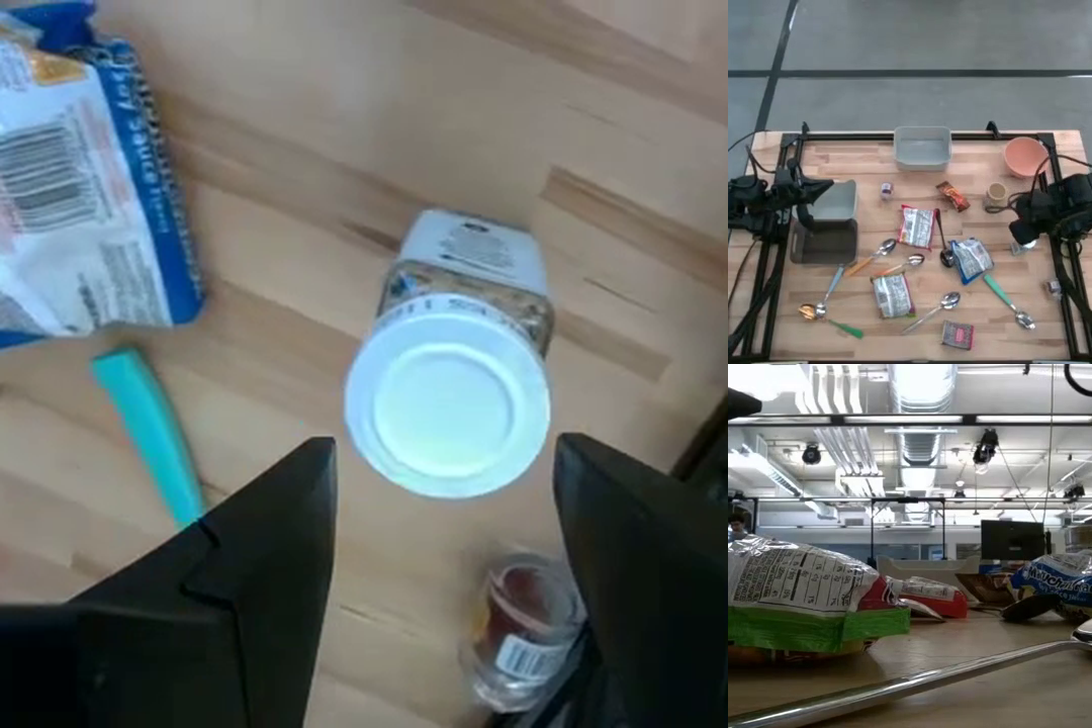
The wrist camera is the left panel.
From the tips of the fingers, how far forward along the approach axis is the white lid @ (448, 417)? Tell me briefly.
Looks like 3.2 centimeters.
